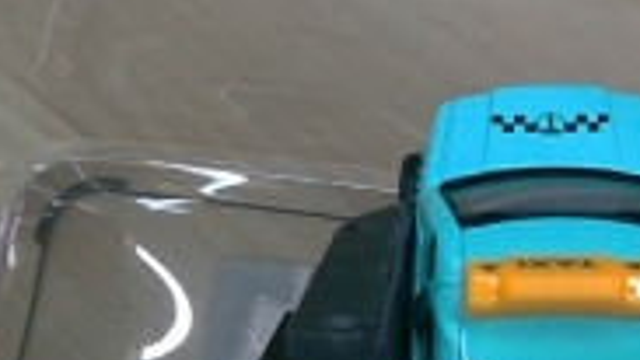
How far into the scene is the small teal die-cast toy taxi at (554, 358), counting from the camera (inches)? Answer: 2.8
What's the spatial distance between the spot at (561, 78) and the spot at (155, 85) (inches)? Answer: 5.4
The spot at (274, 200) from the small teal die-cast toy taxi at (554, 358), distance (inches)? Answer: 7.5
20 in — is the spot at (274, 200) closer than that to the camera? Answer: yep
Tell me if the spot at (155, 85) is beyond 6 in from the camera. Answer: yep
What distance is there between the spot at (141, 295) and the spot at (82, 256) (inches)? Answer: 0.9
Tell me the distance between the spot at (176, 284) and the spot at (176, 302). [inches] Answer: 0.2
